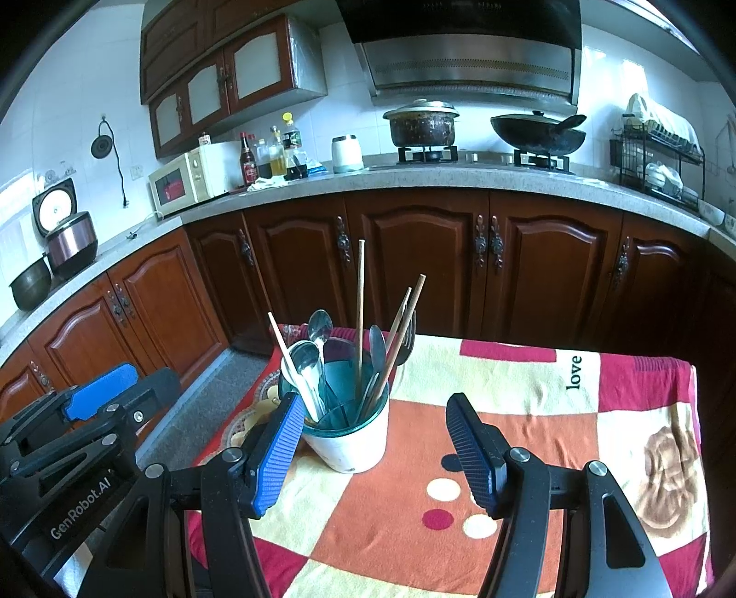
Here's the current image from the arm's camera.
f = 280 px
Prompt: Which of the point at (376,358) and the point at (152,331) is the camera farther from?
Response: The point at (152,331)

Prompt: please estimate depth for the point at (157,262)
Use cm.
Response: About 91 centimetres

Prompt: Can you tell how far the point at (192,265) is from the camera (cm)?
Response: About 109 centimetres

Prompt: What depth would a depth sensor at the camera report for the point at (259,120) (cm)?
Response: About 116 centimetres

Prompt: If I'm looking through this camera, how far away is the point at (172,177) (cm)?
Response: About 106 centimetres

Prompt: What's the distance from my viewpoint to the point at (579,330) (cm)?
Response: About 73 centimetres

Prompt: The point at (376,358) from the point at (152,331), distance (cm)?
Response: About 112 centimetres

